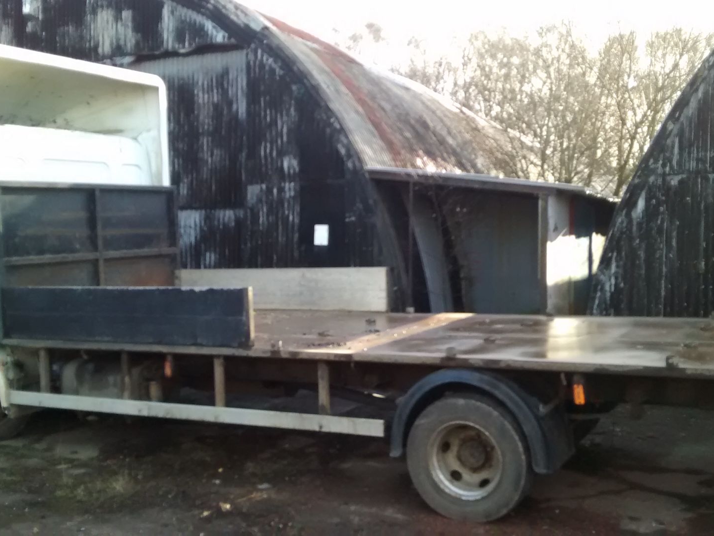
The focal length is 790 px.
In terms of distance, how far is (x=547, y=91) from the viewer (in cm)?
1696

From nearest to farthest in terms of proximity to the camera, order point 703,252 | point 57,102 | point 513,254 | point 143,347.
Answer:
point 143,347 < point 57,102 < point 703,252 < point 513,254

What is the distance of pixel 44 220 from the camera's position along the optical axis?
7.42 metres

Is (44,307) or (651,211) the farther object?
(651,211)

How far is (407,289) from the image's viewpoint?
1173cm

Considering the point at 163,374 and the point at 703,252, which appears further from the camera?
the point at 703,252

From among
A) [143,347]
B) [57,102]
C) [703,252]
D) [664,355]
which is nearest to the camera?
[664,355]

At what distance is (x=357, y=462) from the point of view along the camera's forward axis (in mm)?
6937

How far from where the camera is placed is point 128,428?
27.2 ft

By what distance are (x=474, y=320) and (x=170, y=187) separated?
3.68 m

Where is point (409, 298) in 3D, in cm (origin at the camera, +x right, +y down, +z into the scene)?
(77, 45, 1174)

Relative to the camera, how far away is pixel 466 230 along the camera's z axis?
13.4m

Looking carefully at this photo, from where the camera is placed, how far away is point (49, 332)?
689cm

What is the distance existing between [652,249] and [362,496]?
658 cm

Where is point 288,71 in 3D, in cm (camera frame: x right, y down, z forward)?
(-107, -306, 1231)

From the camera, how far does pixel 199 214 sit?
13.3m

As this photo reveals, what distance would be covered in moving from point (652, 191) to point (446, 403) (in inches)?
268

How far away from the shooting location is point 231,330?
597cm

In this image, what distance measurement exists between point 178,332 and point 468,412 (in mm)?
2372

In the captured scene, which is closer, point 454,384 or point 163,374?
point 454,384

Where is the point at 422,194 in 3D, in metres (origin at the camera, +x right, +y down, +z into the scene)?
(1.03, -1.15, 12.50)

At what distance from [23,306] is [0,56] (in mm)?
2356

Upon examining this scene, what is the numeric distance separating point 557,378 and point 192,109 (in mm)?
9628
